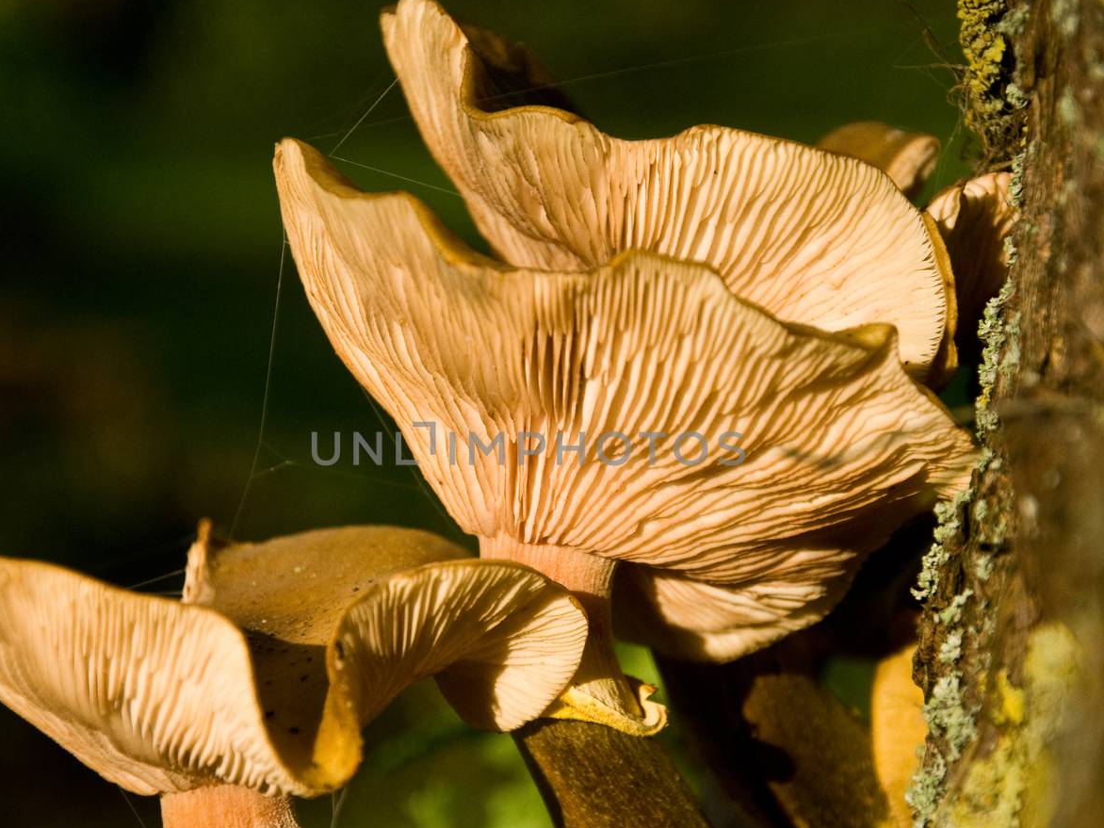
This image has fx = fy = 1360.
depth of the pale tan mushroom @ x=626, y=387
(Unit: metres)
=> 0.137 meters.
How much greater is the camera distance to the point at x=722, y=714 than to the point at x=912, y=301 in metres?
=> 0.047 meters.
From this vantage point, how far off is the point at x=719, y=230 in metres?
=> 0.144 meters.
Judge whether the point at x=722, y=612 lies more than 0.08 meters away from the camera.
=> Yes.
